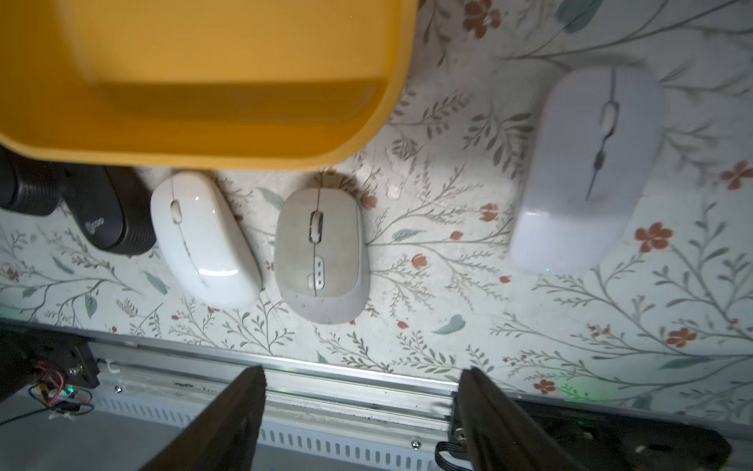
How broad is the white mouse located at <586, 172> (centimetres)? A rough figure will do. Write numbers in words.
six centimetres
